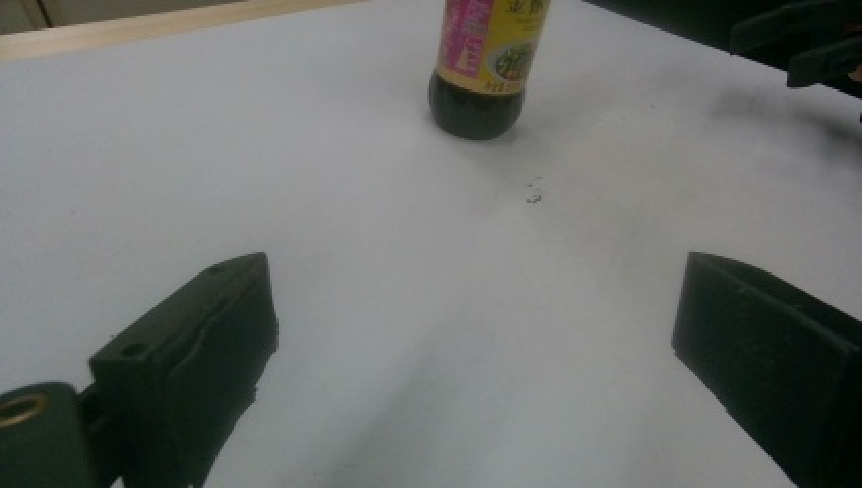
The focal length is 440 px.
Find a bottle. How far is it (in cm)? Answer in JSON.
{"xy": [493, 27], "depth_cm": 24.4}
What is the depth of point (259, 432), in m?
0.15
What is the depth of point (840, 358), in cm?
6.0
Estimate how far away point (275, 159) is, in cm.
25.6
